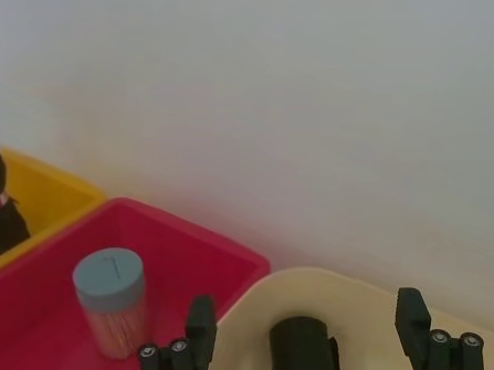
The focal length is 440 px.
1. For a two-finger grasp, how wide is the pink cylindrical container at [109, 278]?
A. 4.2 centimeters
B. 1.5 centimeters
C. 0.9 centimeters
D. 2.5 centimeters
A.
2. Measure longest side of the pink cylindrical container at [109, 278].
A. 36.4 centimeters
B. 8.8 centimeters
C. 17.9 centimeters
B.
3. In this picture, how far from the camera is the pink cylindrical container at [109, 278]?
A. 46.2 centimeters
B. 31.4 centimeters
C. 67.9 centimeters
B.
